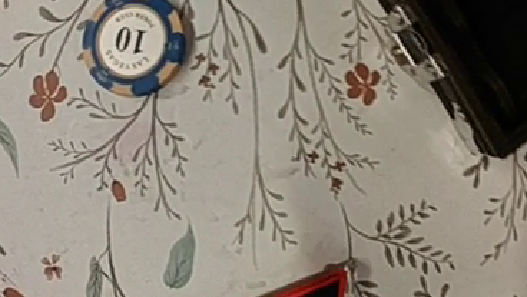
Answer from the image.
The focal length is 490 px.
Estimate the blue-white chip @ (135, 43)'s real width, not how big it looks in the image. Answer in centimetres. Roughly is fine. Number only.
4
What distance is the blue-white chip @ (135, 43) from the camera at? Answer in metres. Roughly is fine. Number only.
0.17
